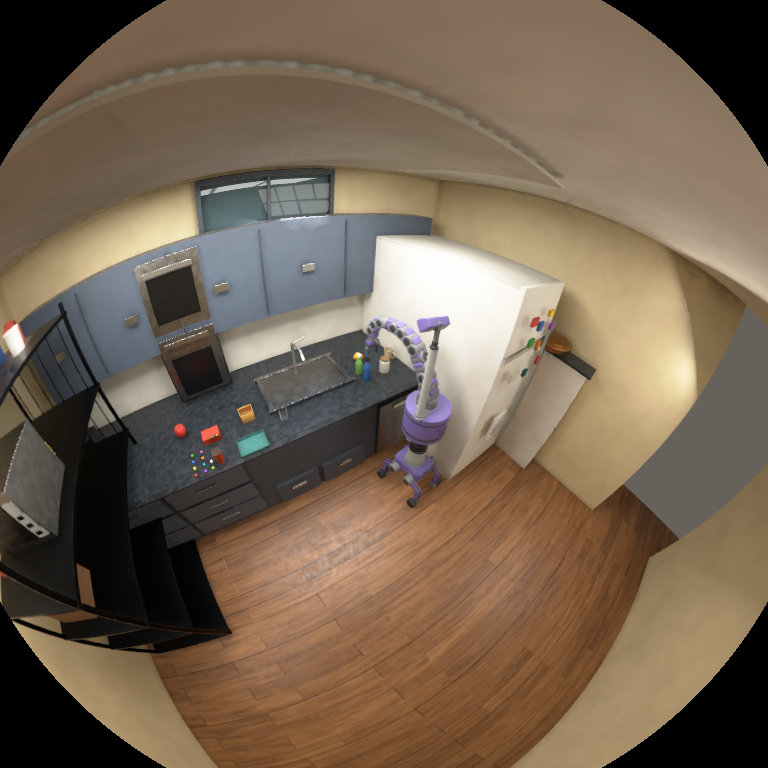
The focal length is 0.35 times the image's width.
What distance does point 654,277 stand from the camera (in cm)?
117.4

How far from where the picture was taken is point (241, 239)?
1506 millimetres

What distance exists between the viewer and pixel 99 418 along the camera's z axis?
1.44 m

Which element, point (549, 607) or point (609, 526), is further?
point (609, 526)

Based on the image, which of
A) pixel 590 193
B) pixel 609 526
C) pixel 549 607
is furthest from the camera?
pixel 609 526

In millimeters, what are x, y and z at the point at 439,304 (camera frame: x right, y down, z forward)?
(414, -593, 1898)

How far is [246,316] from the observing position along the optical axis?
1.88m

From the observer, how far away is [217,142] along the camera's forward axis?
0.50m

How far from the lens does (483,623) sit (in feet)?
4.75

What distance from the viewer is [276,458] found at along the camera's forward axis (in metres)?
1.87

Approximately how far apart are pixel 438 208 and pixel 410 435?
262.9cm

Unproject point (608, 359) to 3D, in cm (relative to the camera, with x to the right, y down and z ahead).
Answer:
(199.9, -21.8, 177.1)

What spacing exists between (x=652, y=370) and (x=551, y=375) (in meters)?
1.00

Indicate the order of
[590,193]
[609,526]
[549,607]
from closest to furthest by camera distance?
[590,193], [549,607], [609,526]

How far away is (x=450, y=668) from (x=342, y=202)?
408.8cm

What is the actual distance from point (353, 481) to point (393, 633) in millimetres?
1511

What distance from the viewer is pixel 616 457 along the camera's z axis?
188.1 centimetres

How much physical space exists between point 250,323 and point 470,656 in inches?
133.65

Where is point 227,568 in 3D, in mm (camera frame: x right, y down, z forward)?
(-1365, 1610, 1644)

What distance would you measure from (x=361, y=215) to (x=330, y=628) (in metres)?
3.38

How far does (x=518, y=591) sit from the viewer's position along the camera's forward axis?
1.64 m

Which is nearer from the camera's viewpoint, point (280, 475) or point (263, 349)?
point (280, 475)
